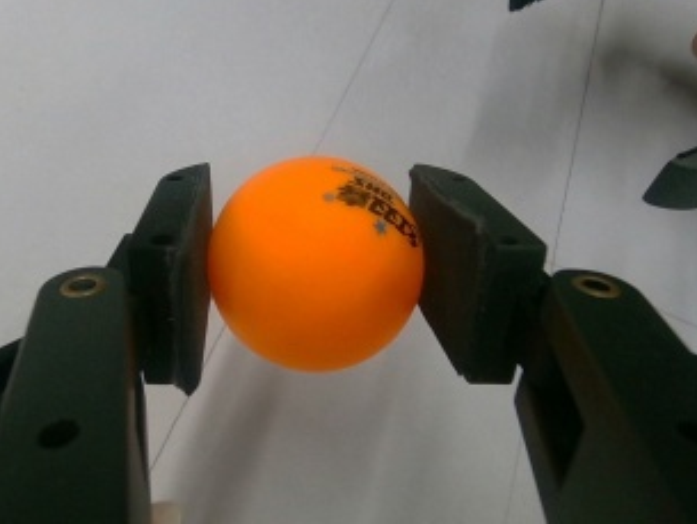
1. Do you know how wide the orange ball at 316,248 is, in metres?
Around 0.039 m across.
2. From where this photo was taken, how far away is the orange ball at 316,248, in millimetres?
Somewhere near 81 mm.
